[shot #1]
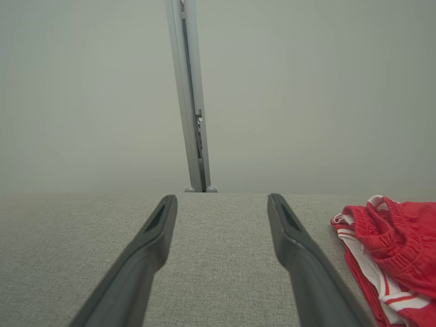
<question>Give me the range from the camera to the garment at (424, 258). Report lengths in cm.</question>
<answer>around 18.9cm</answer>
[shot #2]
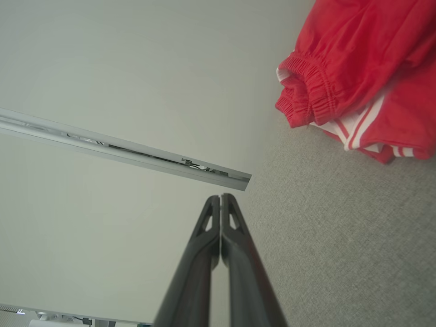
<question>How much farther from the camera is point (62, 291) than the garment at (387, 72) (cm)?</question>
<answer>around 77.8cm</answer>
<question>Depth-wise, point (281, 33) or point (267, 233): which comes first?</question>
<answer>point (267, 233)</answer>
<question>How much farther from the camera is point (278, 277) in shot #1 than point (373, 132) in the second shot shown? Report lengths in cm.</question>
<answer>7.3cm</answer>
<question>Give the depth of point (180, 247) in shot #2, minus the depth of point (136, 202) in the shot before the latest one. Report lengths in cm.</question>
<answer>43.1cm</answer>
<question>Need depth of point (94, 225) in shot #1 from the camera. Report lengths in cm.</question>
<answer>around 36.2cm</answer>
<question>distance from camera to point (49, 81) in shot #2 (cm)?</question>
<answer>around 63.2cm</answer>
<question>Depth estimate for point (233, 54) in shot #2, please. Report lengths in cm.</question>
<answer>around 62.3cm</answer>
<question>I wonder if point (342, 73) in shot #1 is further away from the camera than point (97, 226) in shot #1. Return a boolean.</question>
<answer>true</answer>
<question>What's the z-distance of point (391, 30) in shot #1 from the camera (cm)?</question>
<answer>around 53.4cm</answer>
